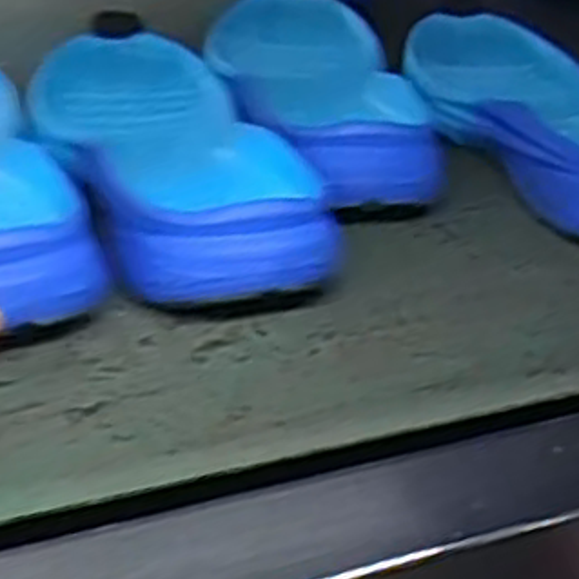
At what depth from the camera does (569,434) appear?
34.4cm

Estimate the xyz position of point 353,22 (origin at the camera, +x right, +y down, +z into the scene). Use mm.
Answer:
(36, -151, 648)

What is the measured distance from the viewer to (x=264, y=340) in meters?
0.396

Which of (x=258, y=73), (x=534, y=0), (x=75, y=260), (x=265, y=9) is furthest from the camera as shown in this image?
(x=534, y=0)

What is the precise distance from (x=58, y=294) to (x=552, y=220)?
0.725 ft

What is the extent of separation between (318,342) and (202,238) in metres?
0.055

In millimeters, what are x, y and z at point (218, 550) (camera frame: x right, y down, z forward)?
(-18, 68, 289)

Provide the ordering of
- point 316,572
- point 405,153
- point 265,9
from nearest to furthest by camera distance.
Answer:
point 316,572
point 405,153
point 265,9

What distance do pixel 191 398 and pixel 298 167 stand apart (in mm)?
122

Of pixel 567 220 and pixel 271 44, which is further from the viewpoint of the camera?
pixel 271 44

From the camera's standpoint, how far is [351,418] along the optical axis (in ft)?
1.157

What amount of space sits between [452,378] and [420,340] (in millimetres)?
26

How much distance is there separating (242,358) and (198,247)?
0.141ft

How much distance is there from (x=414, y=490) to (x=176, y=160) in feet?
0.686

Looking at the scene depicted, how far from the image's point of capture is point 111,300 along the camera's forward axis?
0.413 metres

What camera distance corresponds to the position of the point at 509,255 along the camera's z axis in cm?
46.5

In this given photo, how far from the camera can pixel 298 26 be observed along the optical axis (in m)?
0.627

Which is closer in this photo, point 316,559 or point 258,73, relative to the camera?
point 316,559

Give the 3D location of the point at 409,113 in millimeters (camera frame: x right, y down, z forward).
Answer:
(53, -78, 504)

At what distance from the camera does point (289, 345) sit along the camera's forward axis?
1.288ft

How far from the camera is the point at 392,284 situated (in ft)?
1.425

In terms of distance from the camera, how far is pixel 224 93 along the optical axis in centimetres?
54.2
